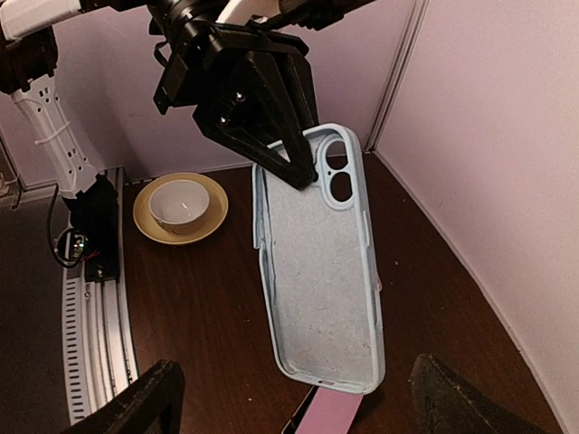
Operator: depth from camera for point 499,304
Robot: The depth is 58.0 cm.
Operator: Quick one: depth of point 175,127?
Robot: I'd estimate 65.9 cm.
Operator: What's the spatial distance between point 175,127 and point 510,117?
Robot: That's roughly 74.3 cm.
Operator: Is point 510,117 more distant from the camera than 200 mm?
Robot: yes
